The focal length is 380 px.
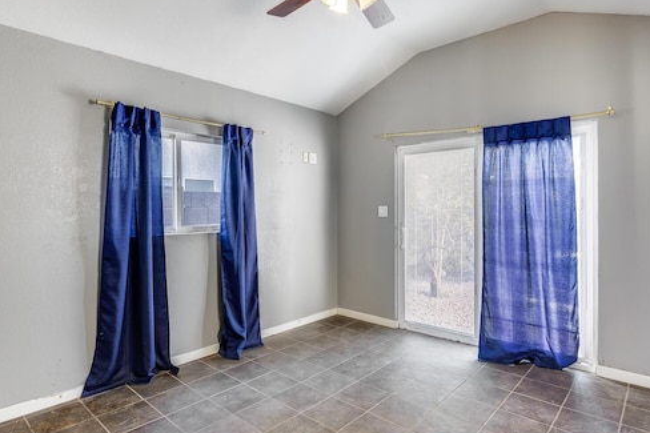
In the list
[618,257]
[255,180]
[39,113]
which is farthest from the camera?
[255,180]

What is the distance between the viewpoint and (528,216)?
10.7 feet

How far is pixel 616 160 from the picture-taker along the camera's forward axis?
293 cm

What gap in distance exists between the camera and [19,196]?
242cm

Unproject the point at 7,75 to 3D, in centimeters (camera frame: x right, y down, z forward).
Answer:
(-202, -90, 234)

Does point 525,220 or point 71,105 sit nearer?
point 71,105

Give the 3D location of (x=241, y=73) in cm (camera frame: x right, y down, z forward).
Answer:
(-76, -131, 343)

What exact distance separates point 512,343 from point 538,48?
253 cm

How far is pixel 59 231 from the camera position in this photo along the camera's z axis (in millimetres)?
2578

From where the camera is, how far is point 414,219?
4.12 meters

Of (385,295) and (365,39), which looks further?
(385,295)

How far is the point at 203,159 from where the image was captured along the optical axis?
3385mm

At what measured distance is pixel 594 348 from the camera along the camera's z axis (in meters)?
3.12

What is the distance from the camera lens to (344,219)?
15.3ft

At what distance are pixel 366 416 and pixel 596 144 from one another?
2679 millimetres

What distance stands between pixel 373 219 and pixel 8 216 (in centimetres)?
327

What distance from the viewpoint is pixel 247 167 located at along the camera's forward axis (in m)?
3.62

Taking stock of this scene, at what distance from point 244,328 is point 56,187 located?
6.28 ft

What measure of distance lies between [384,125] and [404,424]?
2.94 meters

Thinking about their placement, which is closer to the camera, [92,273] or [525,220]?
[92,273]

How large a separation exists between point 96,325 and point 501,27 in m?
4.15

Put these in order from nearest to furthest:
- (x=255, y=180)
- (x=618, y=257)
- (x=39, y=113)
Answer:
(x=39, y=113) < (x=618, y=257) < (x=255, y=180)

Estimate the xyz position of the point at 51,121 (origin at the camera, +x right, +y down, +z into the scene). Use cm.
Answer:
(-186, -65, 253)
